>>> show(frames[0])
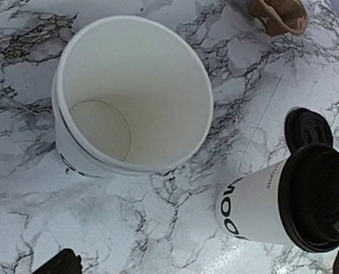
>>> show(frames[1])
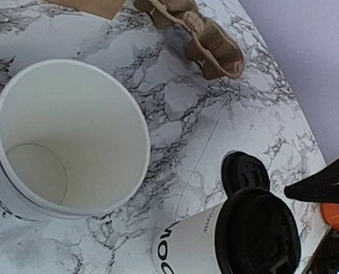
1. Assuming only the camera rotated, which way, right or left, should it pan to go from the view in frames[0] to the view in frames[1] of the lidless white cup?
Right
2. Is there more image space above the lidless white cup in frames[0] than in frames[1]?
No
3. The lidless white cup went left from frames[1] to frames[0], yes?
No
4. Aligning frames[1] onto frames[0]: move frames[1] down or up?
Up
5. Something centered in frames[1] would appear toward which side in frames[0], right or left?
Right
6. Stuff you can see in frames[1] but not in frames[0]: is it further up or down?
Up
